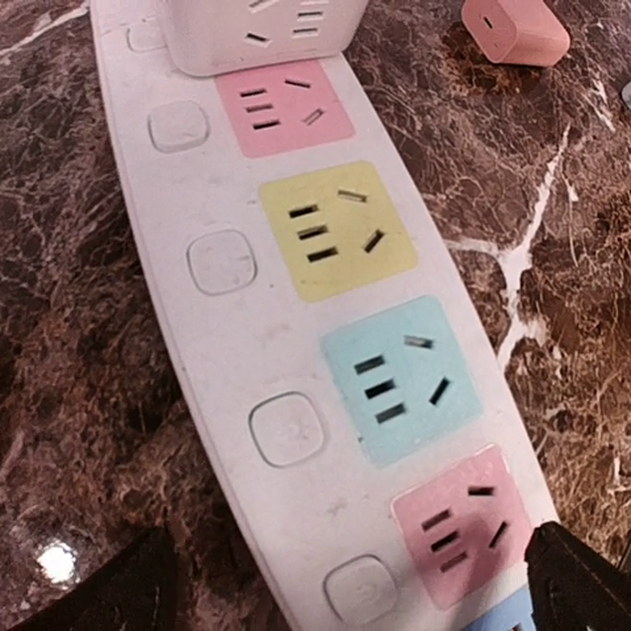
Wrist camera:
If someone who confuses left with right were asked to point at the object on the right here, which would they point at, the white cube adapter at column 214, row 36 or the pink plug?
The white cube adapter.
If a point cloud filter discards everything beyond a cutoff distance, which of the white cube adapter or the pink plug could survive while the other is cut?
The white cube adapter.
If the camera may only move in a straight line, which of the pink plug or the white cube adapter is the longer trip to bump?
The pink plug.
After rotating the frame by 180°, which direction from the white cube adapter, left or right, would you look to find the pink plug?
Left.
